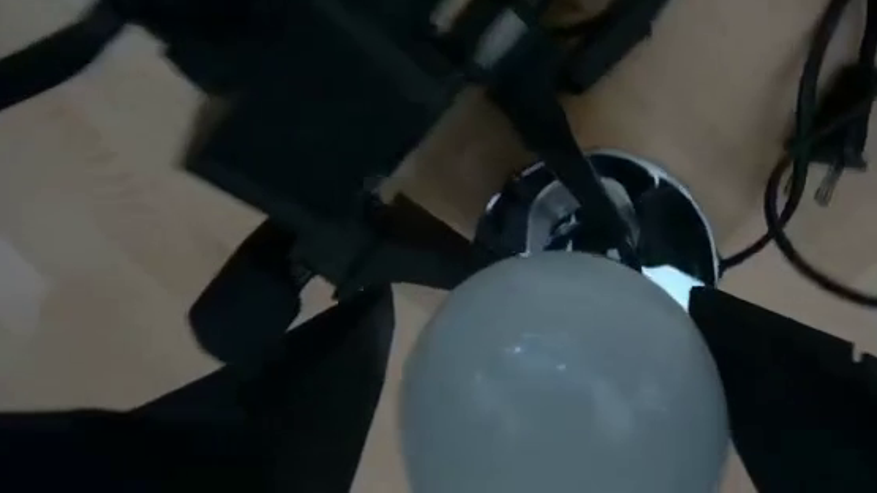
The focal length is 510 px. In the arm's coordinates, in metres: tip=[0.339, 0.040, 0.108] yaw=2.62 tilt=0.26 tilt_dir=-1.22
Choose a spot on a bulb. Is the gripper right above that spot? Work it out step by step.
Bulb: pixel (561, 389)
Spot straight below the gripper: (542, 298)
Offset right in the image: about 0.007 m
Offset up in the image: about -0.005 m
Image right, in the arm's axes = (cos(yaw), sin(yaw)) = (cos(2.62), sin(2.62)) = (-0.867, 0.498)
Image up, in the arm's axes = (-sin(yaw), cos(yaw)) = (-0.498, -0.867)
Move = offset right * image right + offset up * image up = 0.007 * (-0.867, 0.498) + (-0.005) * (-0.498, -0.867) = (-0.004, 0.008) m
New position = tip + move = (0.339, 0.040) + (-0.004, 0.008) = (0.335, 0.048) m
Length of the move = sqrt((-0.004)^2 + 0.008^2) = 0.009 m
Lined up (within 0.02 m)? 0.009 < 0.02, so yes
